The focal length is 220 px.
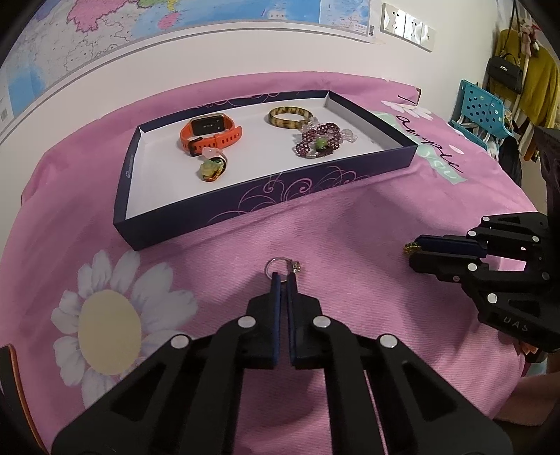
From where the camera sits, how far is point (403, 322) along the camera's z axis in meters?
0.111

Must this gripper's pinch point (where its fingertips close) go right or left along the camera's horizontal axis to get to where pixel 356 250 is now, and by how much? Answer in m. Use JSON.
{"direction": "right", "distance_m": 0.053}

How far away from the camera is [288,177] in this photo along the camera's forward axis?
15.3 cm

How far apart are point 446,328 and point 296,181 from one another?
0.157m

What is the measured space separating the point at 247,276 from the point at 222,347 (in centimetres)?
6.9

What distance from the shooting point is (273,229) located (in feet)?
0.508

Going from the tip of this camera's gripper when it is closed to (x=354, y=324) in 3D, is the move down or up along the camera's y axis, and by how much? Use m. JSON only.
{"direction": "down", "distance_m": 0.024}

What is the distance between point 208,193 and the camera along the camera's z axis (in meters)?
0.133

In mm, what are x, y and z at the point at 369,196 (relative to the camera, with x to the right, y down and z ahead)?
(79, -27, 182)

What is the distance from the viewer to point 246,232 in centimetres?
15.1

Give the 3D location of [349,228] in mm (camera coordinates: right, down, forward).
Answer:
(51, 2, 158)

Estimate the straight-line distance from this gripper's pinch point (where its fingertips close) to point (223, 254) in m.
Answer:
0.042

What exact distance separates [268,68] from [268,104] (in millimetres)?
129

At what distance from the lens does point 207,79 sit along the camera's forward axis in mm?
299

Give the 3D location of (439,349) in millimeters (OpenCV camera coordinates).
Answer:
(104, 81, 95)

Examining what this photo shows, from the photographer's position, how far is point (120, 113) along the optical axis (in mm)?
248

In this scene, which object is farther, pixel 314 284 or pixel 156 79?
pixel 156 79

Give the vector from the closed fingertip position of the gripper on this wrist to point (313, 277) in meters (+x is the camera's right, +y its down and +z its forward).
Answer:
(0.020, -0.002, 0.002)

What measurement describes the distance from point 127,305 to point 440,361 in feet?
0.684

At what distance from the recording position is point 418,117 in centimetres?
35.5

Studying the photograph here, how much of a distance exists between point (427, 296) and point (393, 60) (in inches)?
23.25

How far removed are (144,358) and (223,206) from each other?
0.115 meters

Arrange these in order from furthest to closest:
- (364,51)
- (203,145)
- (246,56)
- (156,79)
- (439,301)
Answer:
(364,51), (246,56), (156,79), (203,145), (439,301)

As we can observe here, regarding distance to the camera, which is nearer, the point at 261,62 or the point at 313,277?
the point at 313,277

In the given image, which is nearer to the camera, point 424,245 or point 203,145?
point 424,245

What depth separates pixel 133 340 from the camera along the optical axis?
9.6 cm

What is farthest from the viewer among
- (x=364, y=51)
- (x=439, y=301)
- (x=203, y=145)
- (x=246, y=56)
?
(x=364, y=51)
